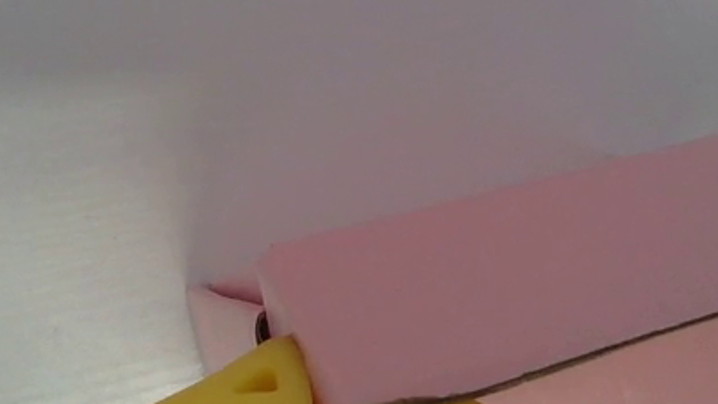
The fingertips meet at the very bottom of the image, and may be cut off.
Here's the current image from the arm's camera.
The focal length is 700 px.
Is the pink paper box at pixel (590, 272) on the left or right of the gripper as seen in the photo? Right.
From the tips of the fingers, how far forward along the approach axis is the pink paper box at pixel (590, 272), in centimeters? 0.6 centimeters.
